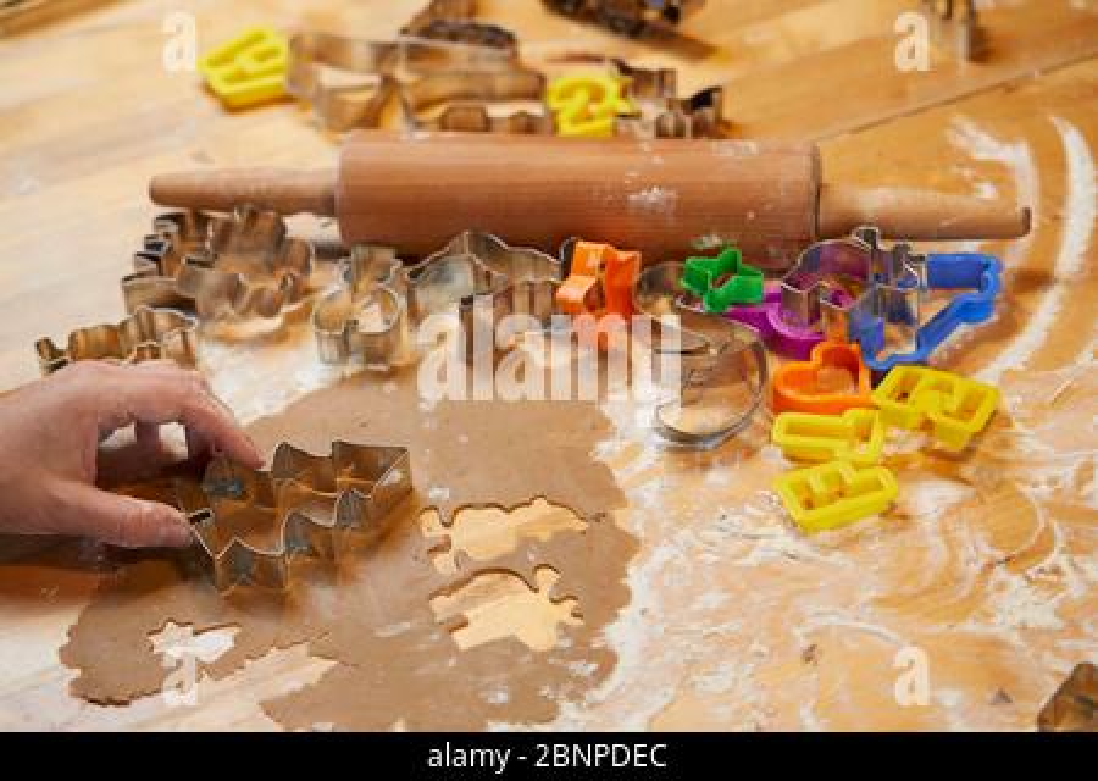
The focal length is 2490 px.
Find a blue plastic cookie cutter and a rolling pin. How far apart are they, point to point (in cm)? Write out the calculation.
Blue plastic cookie cutter: at (938, 325), depth ≈ 113.6 cm
Rolling pin: at (589, 198), depth ≈ 117.4 cm
Offset across the image ≈ 17.0 cm
Depth offset = 117.4 - 113.6 = 3.8 cm
Distance = sqrt(offset across the image^2 + depth offset^2) = sqrt(17.0^2 + 3.8^2) = 17.4 cm
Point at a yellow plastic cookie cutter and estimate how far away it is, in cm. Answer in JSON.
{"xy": [935, 403], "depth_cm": 109.0}
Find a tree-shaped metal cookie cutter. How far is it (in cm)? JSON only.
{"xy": [291, 508], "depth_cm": 108.3}
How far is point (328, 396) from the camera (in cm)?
113.9
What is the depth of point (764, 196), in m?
1.161
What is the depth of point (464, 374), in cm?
114.6
